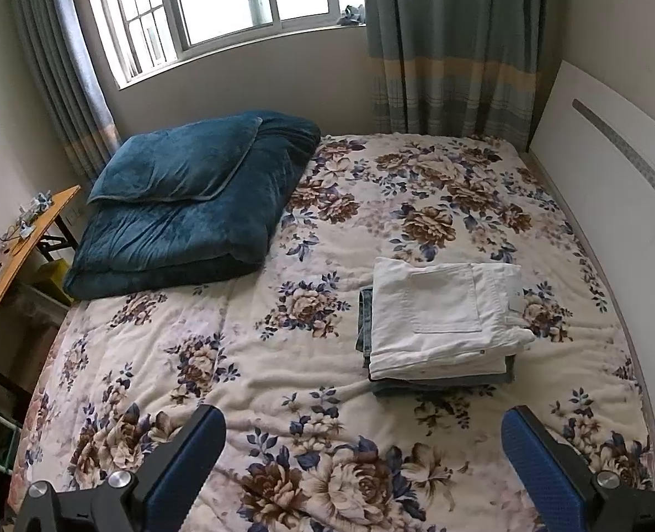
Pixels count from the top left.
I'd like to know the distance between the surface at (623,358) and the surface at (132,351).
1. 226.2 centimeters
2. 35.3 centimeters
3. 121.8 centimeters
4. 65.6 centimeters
3
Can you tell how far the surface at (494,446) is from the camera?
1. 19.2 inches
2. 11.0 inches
1
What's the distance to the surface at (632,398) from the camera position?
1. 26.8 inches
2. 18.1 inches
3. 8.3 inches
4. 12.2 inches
2
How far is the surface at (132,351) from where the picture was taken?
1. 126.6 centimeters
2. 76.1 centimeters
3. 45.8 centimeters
2
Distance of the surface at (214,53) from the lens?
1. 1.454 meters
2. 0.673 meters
1
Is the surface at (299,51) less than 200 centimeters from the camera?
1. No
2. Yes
2
